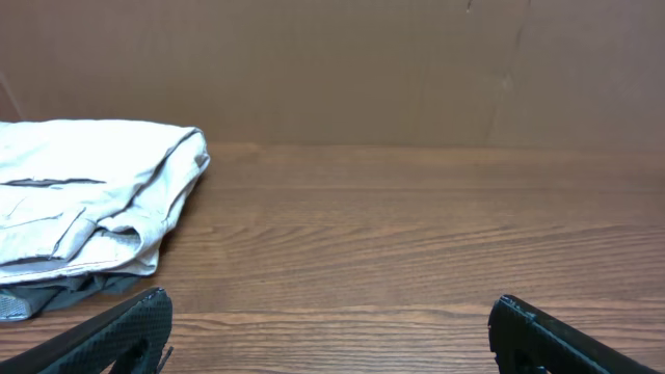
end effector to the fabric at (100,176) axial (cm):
25.0
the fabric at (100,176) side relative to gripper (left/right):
left
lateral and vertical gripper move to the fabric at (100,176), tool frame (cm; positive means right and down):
(-24.5, 7.2)
